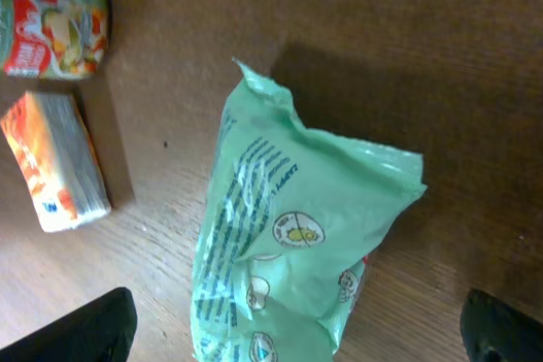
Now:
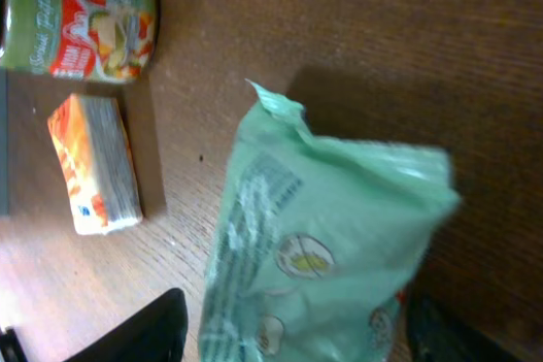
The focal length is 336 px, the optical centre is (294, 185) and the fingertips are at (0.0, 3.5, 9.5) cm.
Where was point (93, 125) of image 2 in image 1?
[52, 121]
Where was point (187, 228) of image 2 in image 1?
[157, 212]
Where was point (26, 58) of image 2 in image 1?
out of view
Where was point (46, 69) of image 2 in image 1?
[0, 67]
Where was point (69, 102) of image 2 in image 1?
[25, 100]
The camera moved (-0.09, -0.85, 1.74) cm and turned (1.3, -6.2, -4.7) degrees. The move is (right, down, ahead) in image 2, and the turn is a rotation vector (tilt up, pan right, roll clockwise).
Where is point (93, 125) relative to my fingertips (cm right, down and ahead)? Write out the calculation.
In image 1: (52, 121)
Lens distortion: small
Corrected for the turn = (52, 121) rotated by (-1.3, 6.2, 4.7) degrees = (109, 116)
Parallax in x = 109 - 93 = 16 px
Pixels from centre = 109 - 294 = -185 px
Depth = (focal length · move right - pixels from centre · move ahead) / parallax = (336 · (-0.09) - (-185) · 1.74) / 16 = (-30.24 - (-321.9)) / 16 = 291.66 / 16 = 18.2 cm
Right of the camera ≈ -11.1 cm
Down from the camera ≈ -3.3 cm
From the fingertips = (right, down, depth) - fingertips = (-11.1, -3.3, 18.2) - (0.0, 3.5, 9.5) = (-11.1, -6.8, 8.7) cm
Would the fingertips close on that exact spot? no
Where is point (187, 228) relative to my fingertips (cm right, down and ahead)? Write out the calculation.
In image 1: (157, 212)
Lens distortion: small
Corrected for the turn = (157, 212) rotated by (-1.3, 6.2, 4.7) degrees = (196, 209)
Parallax in y = 209 - 228 = -19 px
Pixels from centre = 209 - 185 = 24 px
Depth = (focal length · move down - pixels from centre · move ahead) / parallax = (336 · (-0.85) - 24 · 1.74) / (-19) = (-285.6 - 41.76) / (-19) = -327.36 / (-19) = 17.2 cm
Right of the camera = (x - centre x) · depth / focal length = (187 - 294) · 17.2 / 336 = -5.5 cm
Down from the camera = (y - centre y) · depth / focal length = (228 - 185) · 17.2 / 336 = 2.2 cm
From the fingertips = (right, down, depth) - fingertips = (-5.5, 2.2, 17.2) - (0.0, 3.5, 9.5) = (-5.5, -1.3, 7.7) cm
Would the fingertips close on that exact spot? no
